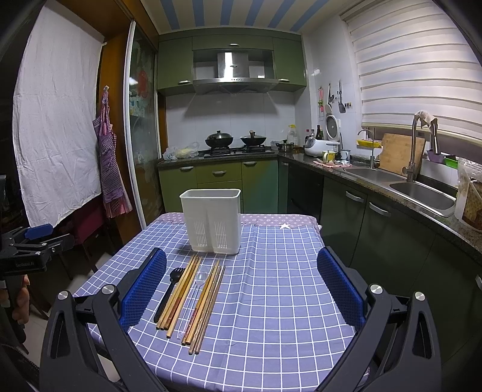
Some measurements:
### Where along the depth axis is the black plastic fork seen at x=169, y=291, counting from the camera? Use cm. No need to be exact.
34 cm

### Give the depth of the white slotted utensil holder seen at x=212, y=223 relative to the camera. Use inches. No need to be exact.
18 in

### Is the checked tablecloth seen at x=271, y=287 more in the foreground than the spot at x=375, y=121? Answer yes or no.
yes

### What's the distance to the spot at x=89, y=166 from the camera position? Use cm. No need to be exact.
102 cm

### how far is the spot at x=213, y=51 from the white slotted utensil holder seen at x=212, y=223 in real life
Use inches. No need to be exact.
85 in

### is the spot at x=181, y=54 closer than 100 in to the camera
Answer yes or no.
yes

